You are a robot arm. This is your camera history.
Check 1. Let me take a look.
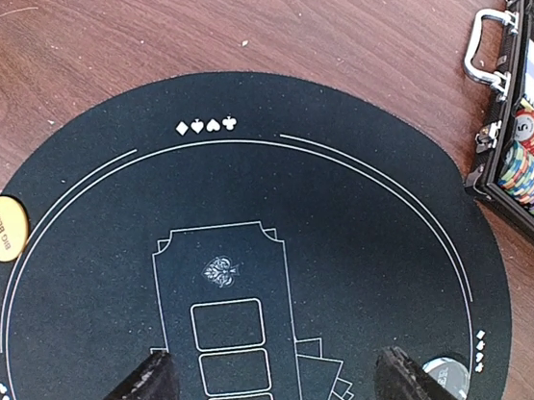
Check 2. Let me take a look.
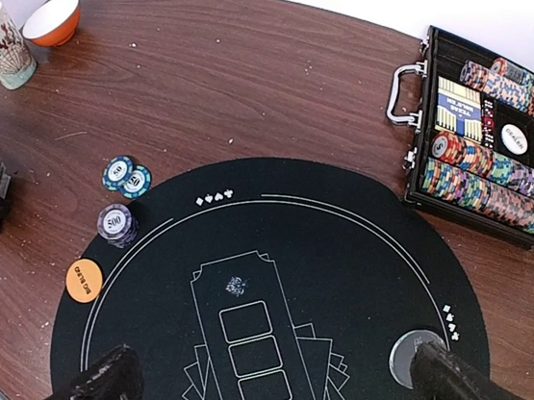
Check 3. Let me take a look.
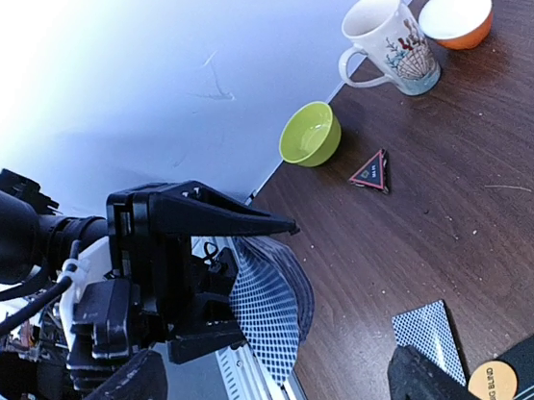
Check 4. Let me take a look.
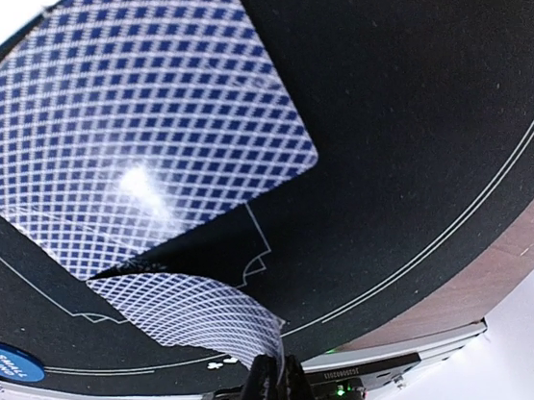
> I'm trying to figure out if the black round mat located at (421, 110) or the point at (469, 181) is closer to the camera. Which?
The black round mat located at (421, 110).
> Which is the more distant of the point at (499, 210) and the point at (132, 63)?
The point at (499, 210).
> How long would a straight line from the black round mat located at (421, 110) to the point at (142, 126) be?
Approximately 2.9 in.
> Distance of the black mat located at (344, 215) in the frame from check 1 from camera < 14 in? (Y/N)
Y.
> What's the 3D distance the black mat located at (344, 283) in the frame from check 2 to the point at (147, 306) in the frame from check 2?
Approximately 7.9 in.
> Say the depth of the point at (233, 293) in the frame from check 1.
Approximately 8.1 in.
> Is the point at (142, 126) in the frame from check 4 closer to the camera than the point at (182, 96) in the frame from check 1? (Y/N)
Y.
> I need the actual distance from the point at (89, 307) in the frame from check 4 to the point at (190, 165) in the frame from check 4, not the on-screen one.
Approximately 3.1 in.
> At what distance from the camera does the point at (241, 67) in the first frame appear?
Approximately 8.8 in.
